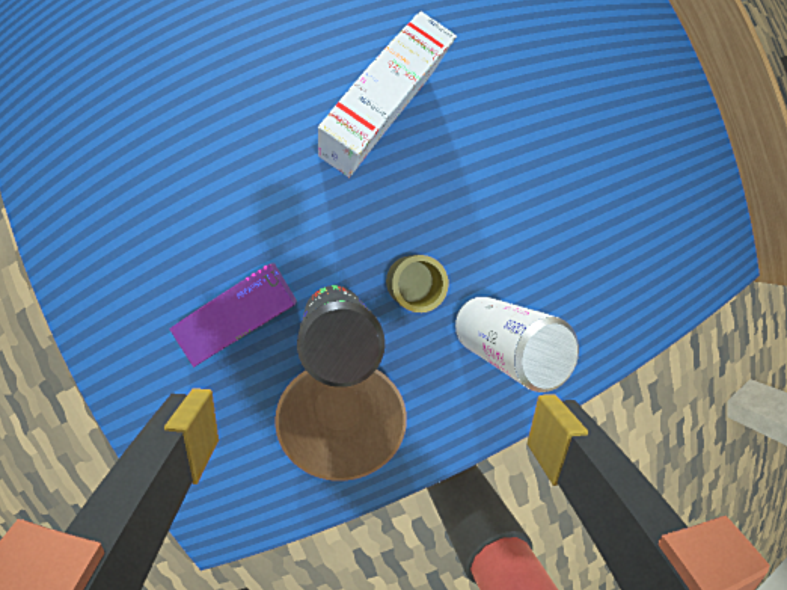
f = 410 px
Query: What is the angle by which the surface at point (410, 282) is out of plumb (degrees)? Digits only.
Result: 90
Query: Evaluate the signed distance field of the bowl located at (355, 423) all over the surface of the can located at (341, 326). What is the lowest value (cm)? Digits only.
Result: 0.6
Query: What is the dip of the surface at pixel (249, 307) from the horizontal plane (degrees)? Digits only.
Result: 0
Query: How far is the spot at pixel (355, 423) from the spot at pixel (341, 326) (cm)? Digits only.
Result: 17.7
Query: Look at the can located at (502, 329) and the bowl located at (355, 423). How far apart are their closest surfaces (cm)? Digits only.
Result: 7.4
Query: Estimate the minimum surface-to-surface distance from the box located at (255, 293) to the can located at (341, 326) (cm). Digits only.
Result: 0.9
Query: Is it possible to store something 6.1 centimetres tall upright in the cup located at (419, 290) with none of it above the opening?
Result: No.
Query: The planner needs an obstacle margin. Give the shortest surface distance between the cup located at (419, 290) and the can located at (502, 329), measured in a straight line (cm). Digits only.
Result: 3.0
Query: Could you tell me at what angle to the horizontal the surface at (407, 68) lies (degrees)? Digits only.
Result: 0
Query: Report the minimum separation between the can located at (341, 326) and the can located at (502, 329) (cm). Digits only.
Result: 8.8
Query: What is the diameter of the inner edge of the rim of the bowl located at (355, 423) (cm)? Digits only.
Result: 10.8
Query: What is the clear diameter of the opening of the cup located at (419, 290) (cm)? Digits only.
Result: 3.8
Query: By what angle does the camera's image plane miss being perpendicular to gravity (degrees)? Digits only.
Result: 12
